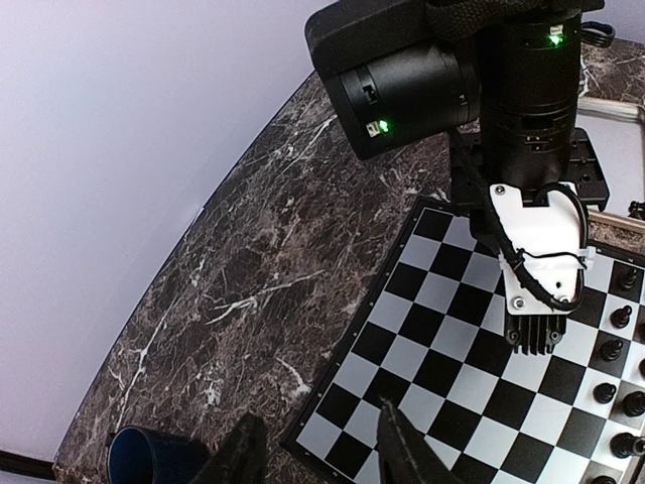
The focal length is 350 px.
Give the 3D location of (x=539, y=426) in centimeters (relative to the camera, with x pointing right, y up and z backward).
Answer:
(16.4, -13.2, -19.0)

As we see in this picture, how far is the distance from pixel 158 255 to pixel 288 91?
15.68 inches

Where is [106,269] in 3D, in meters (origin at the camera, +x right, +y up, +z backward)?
(-0.337, -0.043, -0.492)

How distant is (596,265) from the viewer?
22.1 cm

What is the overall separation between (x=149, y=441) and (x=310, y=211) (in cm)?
32.0

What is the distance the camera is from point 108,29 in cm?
37.4

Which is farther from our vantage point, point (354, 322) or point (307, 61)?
point (307, 61)

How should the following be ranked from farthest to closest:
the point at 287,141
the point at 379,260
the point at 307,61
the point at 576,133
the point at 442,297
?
the point at 307,61 → the point at 287,141 → the point at 379,260 → the point at 442,297 → the point at 576,133

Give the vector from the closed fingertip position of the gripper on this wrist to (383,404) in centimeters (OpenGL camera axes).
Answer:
(5.4, -7.7, -16.5)

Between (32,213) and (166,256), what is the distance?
0.246 metres

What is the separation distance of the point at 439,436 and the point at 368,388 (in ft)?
0.241

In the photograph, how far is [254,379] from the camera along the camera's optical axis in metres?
0.347

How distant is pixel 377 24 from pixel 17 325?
1.978 feet

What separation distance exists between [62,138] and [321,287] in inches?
16.31

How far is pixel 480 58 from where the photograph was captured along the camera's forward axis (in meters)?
0.127

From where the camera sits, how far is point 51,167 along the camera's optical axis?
1.267ft

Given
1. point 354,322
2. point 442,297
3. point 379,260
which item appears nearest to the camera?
point 442,297

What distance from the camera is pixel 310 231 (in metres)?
0.417

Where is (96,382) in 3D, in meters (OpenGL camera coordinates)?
(-0.374, -0.239, -0.480)

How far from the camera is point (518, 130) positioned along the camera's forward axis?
142 millimetres

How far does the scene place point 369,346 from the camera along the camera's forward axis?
0.291 meters

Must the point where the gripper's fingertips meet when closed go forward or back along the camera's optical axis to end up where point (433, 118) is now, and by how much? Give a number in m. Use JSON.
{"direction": "forward", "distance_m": 0.036}

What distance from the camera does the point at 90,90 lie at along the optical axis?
0.390 metres

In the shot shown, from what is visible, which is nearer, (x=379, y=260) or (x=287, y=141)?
(x=379, y=260)

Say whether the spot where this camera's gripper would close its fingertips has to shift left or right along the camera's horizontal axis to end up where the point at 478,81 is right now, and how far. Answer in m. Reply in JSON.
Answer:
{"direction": "right", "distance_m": 0.063}

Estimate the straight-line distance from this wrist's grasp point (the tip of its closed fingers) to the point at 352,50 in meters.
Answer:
0.128

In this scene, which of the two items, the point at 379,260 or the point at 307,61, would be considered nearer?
the point at 379,260
